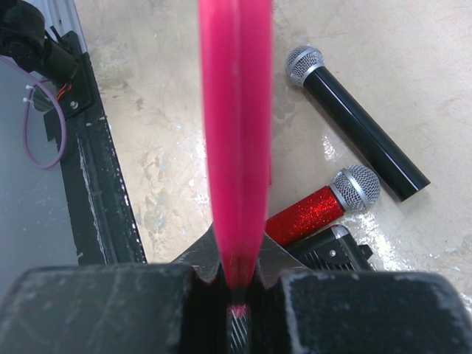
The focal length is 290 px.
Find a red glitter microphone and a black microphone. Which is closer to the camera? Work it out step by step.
Red glitter microphone: at (355, 188), depth ≈ 30.0 cm
Black microphone: at (305, 69), depth ≈ 35.9 cm
Depths: 30.0 < 35.9
Answer: red glitter microphone
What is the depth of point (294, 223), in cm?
32.6
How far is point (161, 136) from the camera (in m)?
0.459
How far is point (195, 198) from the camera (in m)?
0.412
